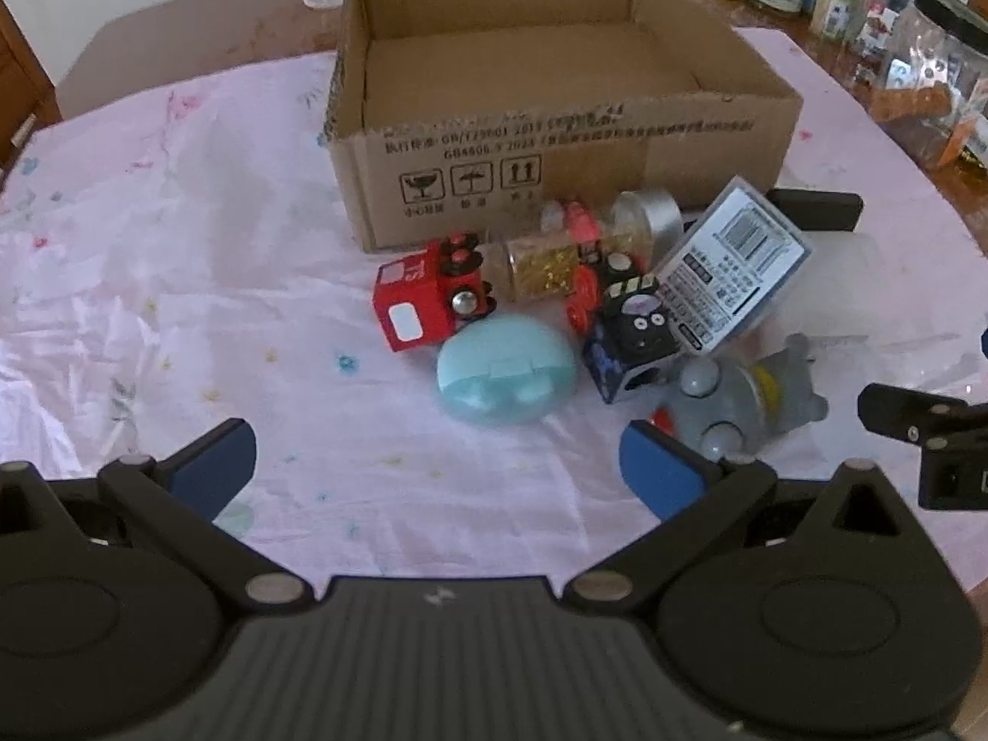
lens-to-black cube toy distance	20.6 cm.
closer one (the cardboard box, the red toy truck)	The red toy truck.
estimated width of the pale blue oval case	5.8 cm.
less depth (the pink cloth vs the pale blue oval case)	The pale blue oval case.
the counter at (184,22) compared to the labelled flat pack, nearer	The labelled flat pack.
